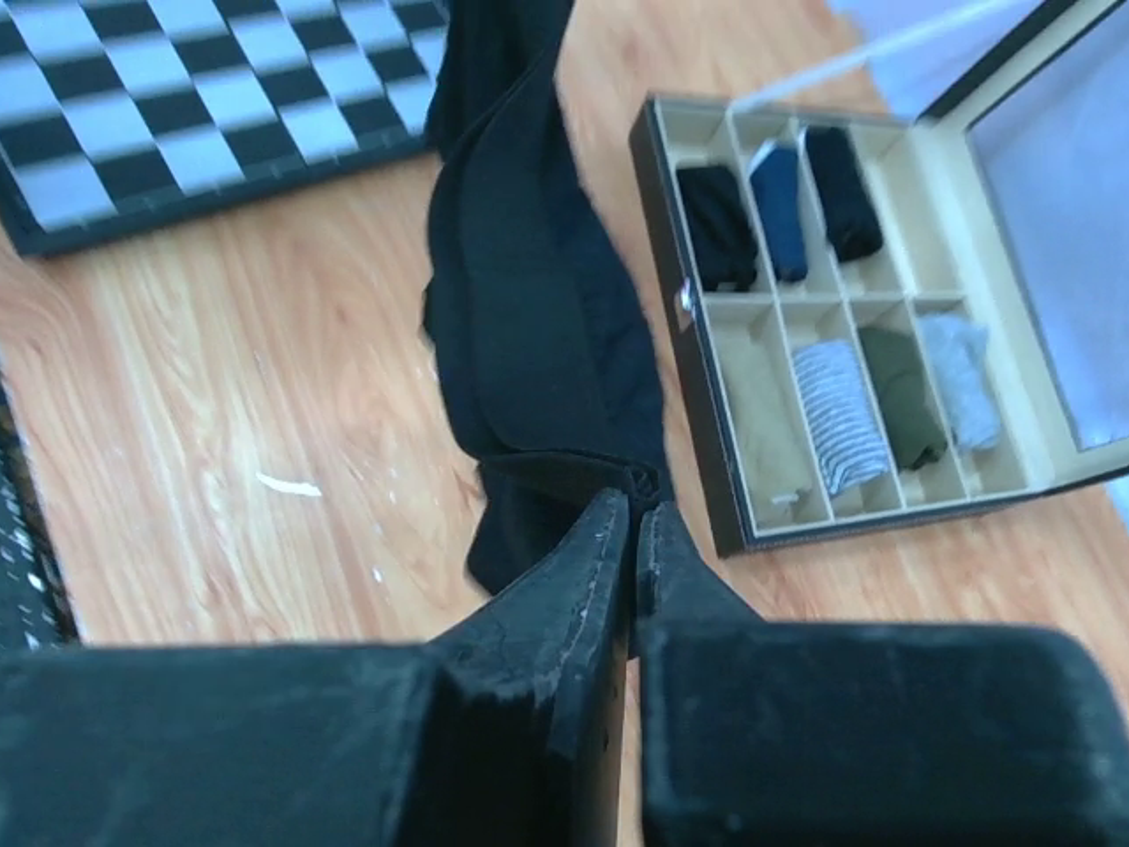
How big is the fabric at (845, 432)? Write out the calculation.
Real span ≈ 10.1 cm
Edges: (816, 344), (862, 483)
Span in the image = √((862 - 816)² + (483 - 344)²) = 146 px
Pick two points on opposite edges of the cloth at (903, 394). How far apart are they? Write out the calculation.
Real span ≈ 10.2 cm
Edges: (883, 328), (925, 465)
Span in the image = √((925 - 883)² + (465 - 328)²) = 143 px
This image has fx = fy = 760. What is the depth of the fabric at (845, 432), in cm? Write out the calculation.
Depth = focal length · real span / span in the image = 760 · 10.1 / 146 = 52.6 cm
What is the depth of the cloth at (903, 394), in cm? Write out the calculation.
Depth = focal length · real span / span in the image = 760 · 10.2 / 143 = 54.2 cm
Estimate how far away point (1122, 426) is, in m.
0.582
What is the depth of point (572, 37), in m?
0.612
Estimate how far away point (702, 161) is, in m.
0.587
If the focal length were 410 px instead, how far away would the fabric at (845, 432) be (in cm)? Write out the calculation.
Depth = focal length · real span / span in the image = 410 · 10.1 / 146 = 28.4 cm
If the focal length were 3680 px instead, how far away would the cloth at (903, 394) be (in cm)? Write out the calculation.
Depth = focal length · real span / span in the image = 3680 · 10.2 / 143 = 262.5 cm
